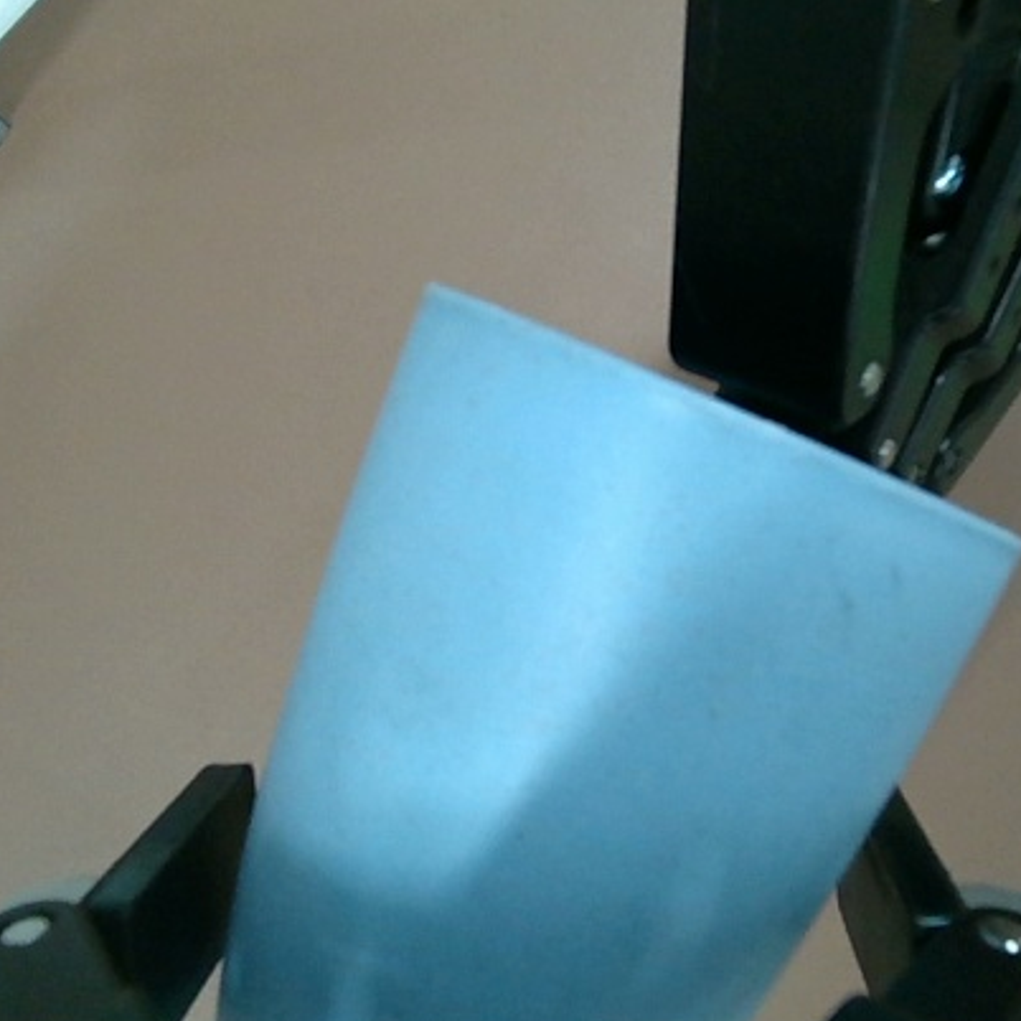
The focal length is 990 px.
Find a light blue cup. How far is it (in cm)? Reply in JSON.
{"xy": [633, 659], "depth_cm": 9.6}
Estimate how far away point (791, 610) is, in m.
0.097
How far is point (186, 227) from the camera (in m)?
0.515
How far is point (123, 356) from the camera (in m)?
0.507
